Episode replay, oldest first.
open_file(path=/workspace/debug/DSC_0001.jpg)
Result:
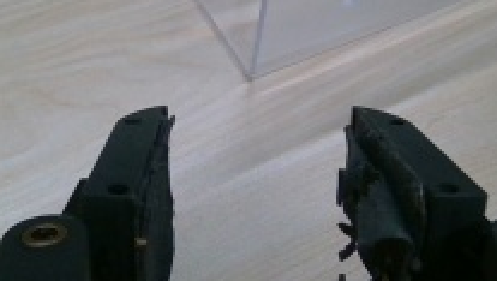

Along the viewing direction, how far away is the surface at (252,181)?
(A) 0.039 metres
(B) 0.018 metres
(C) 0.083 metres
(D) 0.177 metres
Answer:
D
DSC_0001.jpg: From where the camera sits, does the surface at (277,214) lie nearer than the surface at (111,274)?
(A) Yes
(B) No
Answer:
B
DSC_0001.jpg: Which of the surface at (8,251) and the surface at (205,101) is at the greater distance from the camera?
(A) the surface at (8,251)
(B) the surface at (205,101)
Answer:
B
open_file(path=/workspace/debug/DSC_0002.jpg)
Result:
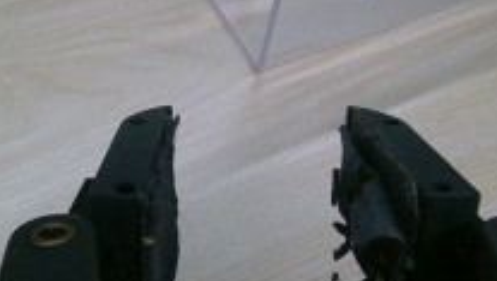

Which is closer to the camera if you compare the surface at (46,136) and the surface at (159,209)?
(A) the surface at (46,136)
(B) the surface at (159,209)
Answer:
B
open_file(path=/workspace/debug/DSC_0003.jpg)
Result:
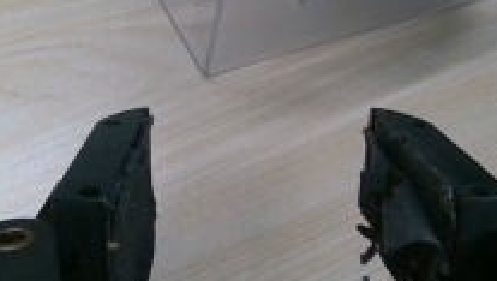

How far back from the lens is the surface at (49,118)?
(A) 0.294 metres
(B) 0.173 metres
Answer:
B
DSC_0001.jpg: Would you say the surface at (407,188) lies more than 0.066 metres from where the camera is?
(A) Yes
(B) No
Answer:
A
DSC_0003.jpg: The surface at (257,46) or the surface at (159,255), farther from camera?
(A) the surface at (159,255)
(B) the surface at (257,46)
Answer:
B
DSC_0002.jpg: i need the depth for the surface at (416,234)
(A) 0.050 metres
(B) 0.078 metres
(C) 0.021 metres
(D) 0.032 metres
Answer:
B
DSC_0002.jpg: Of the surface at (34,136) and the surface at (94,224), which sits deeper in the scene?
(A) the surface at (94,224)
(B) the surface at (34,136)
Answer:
B
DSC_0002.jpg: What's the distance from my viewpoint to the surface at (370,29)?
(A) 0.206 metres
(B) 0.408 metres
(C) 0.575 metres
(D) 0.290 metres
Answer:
A
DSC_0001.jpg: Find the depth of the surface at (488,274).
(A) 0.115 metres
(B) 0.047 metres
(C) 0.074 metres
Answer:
C
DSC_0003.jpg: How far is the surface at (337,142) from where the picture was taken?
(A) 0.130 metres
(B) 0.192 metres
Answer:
B
